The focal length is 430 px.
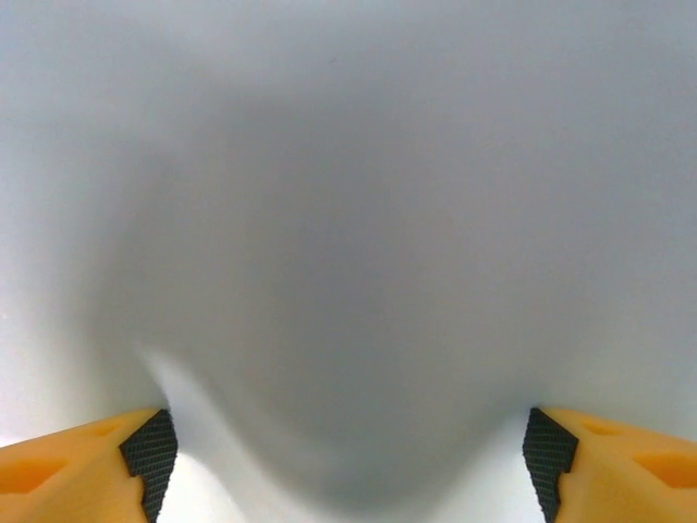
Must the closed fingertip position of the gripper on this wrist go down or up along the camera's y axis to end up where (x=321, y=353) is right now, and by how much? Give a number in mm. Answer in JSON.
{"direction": "up", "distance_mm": 18}

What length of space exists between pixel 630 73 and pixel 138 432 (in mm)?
103

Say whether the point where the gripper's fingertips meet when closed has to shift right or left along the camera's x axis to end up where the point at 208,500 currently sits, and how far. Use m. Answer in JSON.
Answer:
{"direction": "left", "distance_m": 0.034}

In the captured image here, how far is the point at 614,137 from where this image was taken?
6.9cm

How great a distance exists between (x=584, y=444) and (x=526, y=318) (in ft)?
0.08

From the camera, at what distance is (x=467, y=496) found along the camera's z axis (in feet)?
0.33

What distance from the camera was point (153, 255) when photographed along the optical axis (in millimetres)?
77

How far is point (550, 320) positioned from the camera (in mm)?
82

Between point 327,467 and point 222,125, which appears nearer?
point 222,125

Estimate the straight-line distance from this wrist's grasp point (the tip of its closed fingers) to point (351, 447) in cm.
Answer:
0.5

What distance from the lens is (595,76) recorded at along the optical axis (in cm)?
6.5

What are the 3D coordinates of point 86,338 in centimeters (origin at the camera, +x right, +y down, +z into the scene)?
(-5.2, 1.4, 8.4)

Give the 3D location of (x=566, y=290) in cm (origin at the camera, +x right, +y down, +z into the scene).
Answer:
(4.1, 0.4, 7.9)

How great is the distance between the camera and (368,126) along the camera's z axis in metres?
0.07

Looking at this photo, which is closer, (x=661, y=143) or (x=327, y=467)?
(x=661, y=143)

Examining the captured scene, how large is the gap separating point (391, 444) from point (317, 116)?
0.07m

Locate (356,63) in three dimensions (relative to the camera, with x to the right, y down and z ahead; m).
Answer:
(0.001, -0.031, 0.065)

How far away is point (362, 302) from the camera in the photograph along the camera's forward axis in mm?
80

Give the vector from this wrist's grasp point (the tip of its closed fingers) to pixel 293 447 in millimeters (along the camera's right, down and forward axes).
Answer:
(-13, 5, 1)

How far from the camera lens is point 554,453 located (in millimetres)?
81

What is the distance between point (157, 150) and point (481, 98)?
0.173ft

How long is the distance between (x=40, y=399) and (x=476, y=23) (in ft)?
0.36

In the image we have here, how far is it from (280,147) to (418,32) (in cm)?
2.7

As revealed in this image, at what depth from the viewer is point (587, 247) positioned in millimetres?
76
